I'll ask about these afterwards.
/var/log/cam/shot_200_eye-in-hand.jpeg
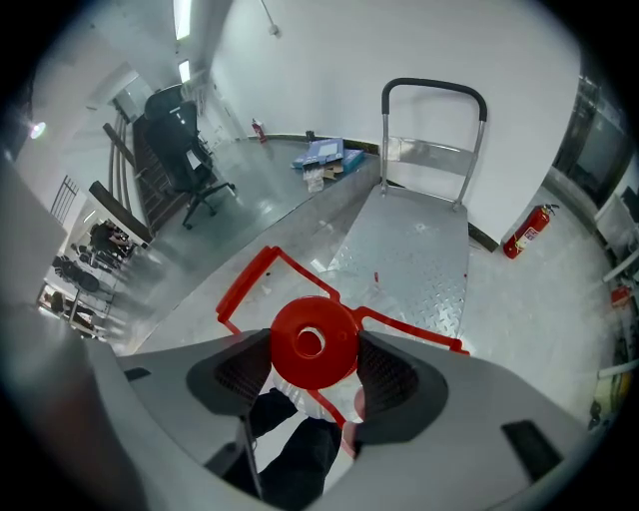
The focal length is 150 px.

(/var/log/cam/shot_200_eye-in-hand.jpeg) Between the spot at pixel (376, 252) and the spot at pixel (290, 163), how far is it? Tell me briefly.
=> Roughly 1175 millimeters.
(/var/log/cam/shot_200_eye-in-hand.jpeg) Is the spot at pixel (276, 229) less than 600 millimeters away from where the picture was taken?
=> no
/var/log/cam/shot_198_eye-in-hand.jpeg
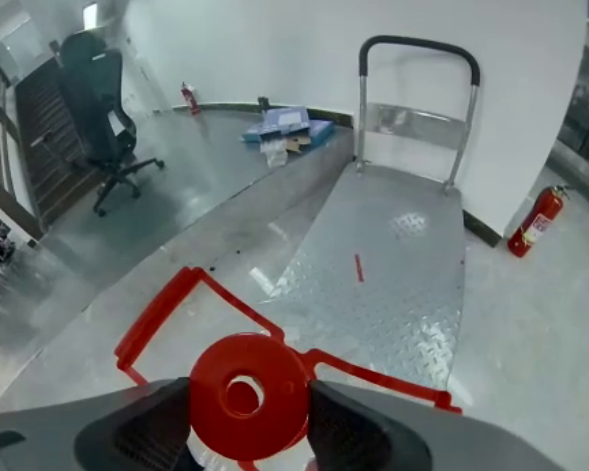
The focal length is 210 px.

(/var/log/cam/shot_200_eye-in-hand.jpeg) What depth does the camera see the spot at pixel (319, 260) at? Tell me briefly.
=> Roughly 971 millimeters.
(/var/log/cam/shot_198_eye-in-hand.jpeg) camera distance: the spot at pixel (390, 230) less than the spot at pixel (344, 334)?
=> no
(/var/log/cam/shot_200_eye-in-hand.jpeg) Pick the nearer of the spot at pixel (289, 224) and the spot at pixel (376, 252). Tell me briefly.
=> The spot at pixel (376, 252) is closest.
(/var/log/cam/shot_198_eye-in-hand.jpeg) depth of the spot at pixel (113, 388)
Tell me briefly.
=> 576 millimeters, roughly.
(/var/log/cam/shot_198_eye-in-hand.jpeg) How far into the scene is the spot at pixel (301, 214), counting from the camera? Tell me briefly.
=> 1220 millimeters or so.
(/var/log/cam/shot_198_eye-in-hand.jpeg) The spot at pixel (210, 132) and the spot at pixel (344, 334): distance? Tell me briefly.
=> About 1906 millimeters.
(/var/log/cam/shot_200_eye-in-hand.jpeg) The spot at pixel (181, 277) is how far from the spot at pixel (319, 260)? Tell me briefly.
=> Approximately 989 millimeters.
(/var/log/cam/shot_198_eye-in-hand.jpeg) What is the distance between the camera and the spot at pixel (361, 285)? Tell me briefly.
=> The camera is 682 millimeters from the spot at pixel (361, 285).
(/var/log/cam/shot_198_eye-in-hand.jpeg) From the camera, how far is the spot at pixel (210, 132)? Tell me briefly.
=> That's 1726 millimeters.
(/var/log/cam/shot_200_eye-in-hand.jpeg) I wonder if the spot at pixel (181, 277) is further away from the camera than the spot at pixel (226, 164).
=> no
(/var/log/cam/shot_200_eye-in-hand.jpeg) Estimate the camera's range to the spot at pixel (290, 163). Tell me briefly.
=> Somewhere near 1290 millimeters.
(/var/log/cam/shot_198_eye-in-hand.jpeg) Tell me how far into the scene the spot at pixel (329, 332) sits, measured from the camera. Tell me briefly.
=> Its depth is about 580 millimeters.
